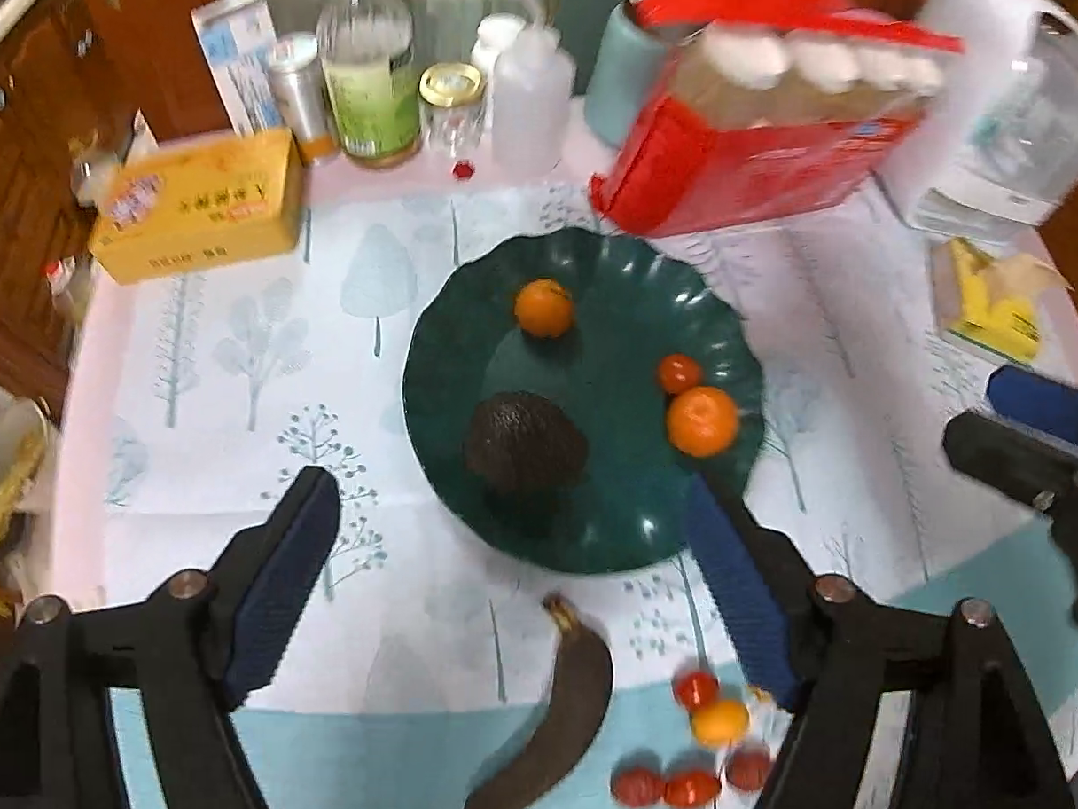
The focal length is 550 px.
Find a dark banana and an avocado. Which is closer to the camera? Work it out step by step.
Dark banana: at (553, 717), depth ≈ 24.3 cm
Avocado: at (527, 442), depth ≈ 28.9 cm
Compare the depths: 24.3 < 28.9
Closer: dark banana
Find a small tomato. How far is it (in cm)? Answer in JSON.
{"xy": [679, 374], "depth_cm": 34.0}
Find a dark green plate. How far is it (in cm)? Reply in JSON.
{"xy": [623, 532], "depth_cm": 30.6}
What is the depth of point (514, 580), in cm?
30.3
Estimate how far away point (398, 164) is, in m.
0.444
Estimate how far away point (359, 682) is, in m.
0.268
